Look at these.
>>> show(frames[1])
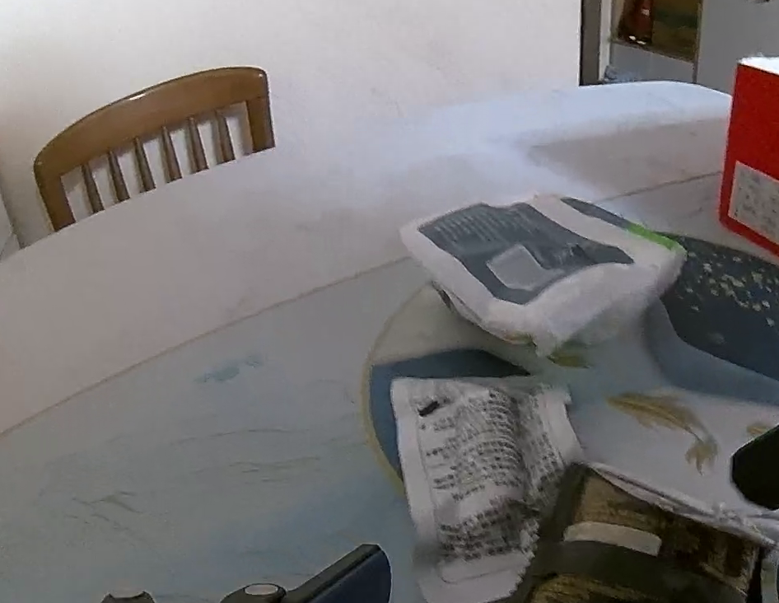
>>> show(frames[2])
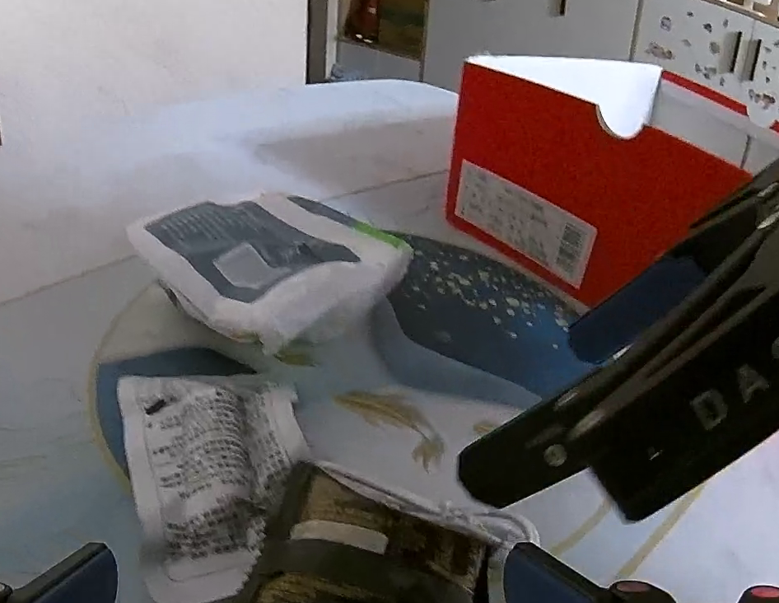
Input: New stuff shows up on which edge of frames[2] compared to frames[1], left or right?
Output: right
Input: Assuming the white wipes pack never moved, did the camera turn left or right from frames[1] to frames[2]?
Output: right
